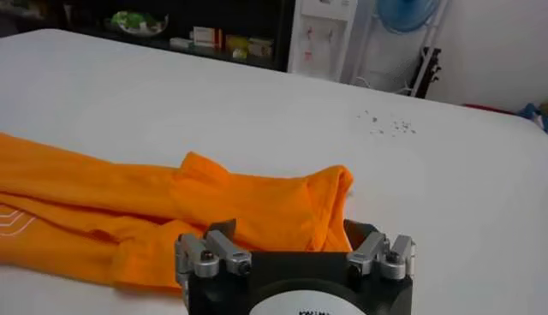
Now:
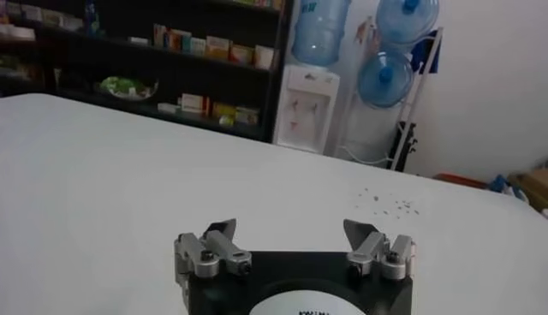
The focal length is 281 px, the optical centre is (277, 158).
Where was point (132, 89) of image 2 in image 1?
[143, 24]
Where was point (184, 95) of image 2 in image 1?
[195, 28]
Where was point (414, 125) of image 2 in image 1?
[439, 51]
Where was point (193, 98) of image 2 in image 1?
[204, 30]
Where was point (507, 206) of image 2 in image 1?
[511, 127]
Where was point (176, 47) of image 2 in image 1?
out of view
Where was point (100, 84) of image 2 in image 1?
[111, 20]
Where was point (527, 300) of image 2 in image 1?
[498, 203]
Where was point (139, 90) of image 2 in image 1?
[150, 25]
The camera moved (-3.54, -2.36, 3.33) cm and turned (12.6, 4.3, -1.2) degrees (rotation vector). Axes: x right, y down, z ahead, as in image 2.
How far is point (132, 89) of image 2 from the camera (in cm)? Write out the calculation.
In image 1: (143, 24)
Lens distortion: small
Corrected for the turn = (143, 24) rotated by (-12.6, -4.3, 1.2) degrees = (130, 87)
Disparity in x = 130 - 132 = -2 px, too small to triangulate
Depth ≈ 174.1 cm
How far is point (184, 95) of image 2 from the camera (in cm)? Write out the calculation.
In image 1: (195, 28)
Lens distortion: small
Corrected for the turn = (195, 28) rotated by (-12.6, -4.3, 1.2) degrees = (180, 93)
Disparity in x = 180 - 184 = -4 px, too small to triangulate
Depth ≈ 184.9 cm
